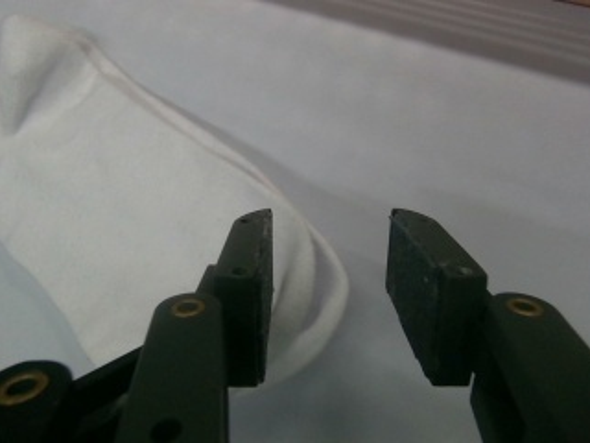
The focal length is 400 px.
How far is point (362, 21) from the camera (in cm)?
16.2
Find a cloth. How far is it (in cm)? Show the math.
Location: (109, 191)
Edge pixels: (40, 281), (193, 124)
Size in pixels = √((193 − 40)² + (281 − 124)²) = 219 px
Actual size ≈ 8.8 cm
Distance = focal length × actual size ÷ size in pixels = 400 × 8.8 ÷ 219 = 16.1 cm
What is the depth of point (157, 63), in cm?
17.9
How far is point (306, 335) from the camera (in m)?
0.125
